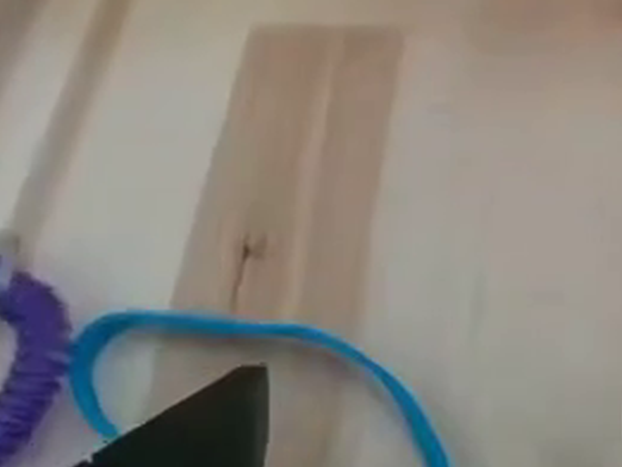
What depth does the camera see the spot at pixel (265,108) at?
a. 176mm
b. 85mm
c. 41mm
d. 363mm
a

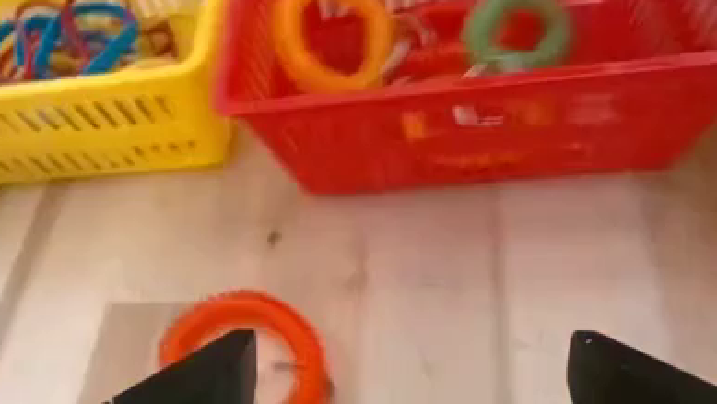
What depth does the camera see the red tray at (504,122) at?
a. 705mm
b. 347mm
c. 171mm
c

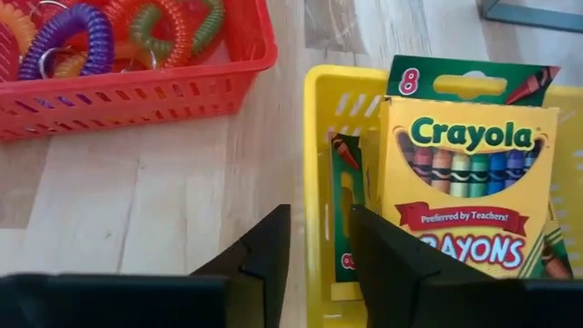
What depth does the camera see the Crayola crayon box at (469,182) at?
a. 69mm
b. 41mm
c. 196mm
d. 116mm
d

